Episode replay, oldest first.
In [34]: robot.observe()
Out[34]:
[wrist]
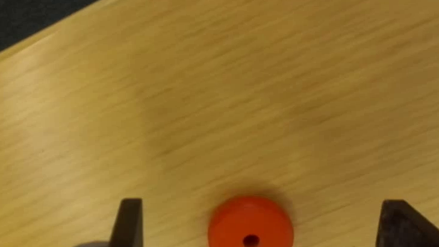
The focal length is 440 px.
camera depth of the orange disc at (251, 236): 191 mm
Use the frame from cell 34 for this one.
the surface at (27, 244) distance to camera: 193 mm
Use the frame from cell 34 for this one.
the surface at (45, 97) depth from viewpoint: 174 mm
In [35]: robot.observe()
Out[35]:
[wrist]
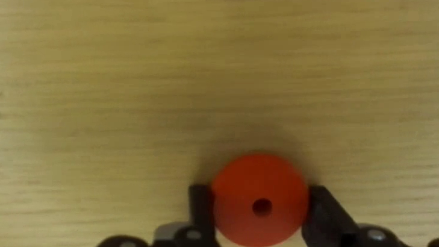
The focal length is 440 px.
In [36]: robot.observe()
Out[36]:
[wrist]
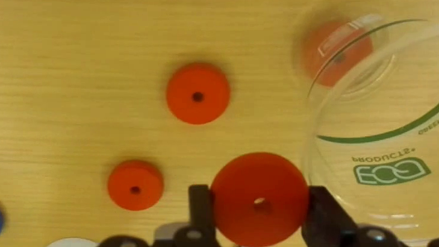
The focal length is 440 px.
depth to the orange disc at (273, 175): 160 mm
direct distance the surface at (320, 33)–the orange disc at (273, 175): 124 mm
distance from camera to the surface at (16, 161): 279 mm
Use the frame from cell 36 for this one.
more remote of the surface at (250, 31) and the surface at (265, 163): the surface at (250, 31)
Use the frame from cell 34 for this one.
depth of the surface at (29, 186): 185 mm
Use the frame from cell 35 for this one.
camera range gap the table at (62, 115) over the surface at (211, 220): 21 mm
